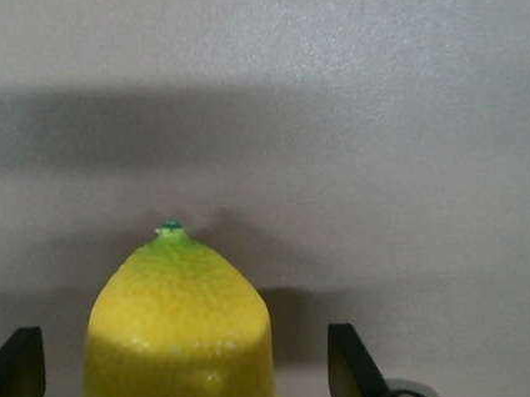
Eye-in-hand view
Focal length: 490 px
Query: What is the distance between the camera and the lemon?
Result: ~0.123 metres.
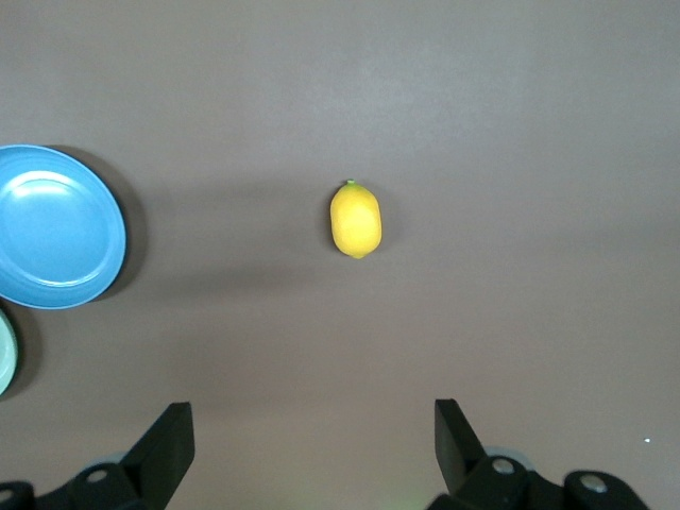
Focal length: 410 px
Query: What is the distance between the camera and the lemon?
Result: ~0.462 metres.
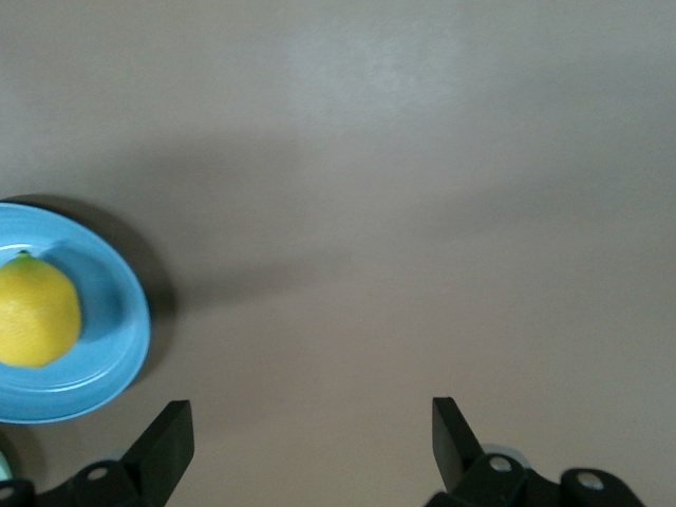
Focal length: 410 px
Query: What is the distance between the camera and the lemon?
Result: ~0.299 metres.
